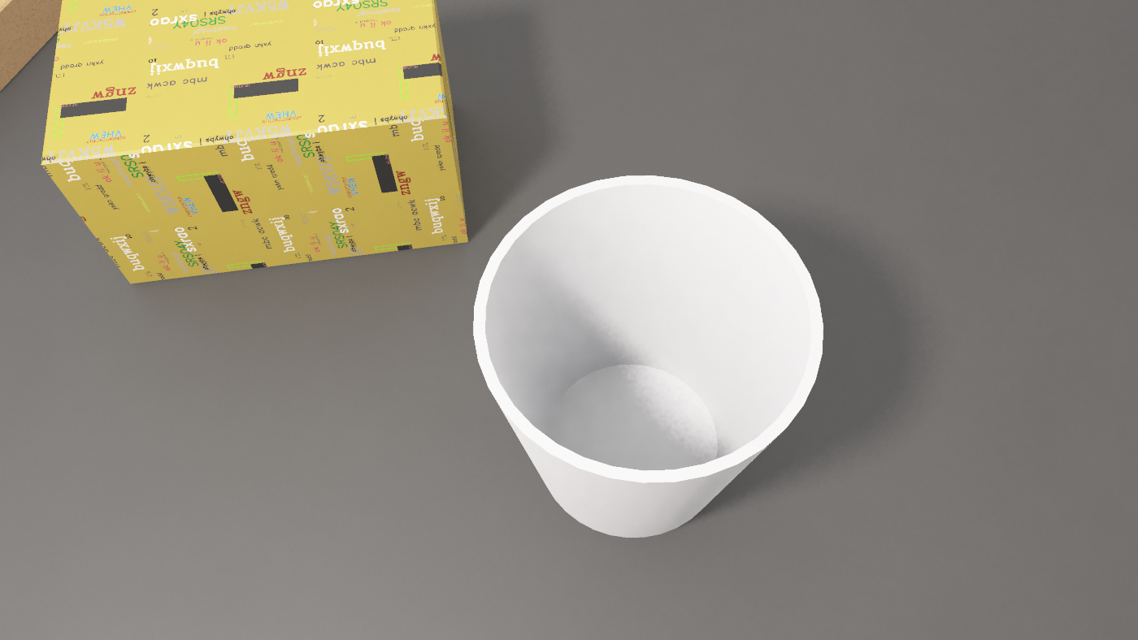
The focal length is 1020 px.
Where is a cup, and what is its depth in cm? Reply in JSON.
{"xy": [645, 345], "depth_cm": 33.9}
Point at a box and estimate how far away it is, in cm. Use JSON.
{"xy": [253, 131], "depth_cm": 31.1}
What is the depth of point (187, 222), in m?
0.34
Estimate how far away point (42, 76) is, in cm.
41.6
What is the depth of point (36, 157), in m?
0.40
